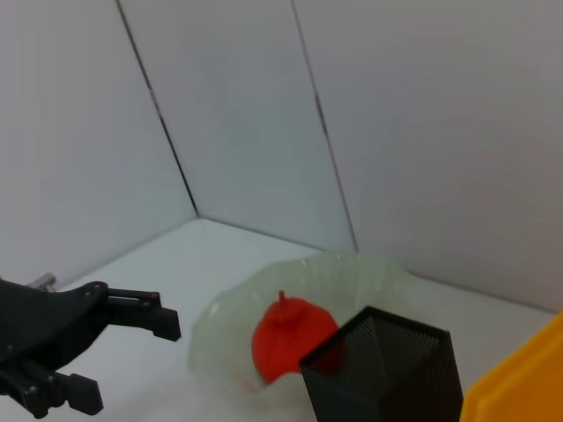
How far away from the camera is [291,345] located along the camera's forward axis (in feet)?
1.70

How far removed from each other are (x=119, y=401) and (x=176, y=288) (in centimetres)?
21.5

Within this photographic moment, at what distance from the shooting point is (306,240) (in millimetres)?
791

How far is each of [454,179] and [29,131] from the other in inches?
23.98

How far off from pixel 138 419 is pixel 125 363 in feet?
0.35

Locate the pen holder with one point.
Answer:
(382,378)

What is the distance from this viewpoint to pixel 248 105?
75.1 cm

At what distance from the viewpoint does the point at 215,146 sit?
866mm

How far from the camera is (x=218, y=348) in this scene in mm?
567

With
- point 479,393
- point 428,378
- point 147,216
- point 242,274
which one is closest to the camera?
point 479,393

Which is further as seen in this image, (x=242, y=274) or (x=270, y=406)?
(x=242, y=274)

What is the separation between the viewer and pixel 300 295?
2.070ft

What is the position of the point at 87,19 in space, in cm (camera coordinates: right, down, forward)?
(-28.1, -27.9, 87.8)

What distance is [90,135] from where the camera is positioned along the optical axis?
2.970 feet

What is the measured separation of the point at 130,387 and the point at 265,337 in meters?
0.17

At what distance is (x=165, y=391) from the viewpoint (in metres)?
0.59

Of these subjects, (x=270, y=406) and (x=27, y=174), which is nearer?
(x=270, y=406)

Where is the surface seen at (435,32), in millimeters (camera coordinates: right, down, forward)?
(128, -149, 494)
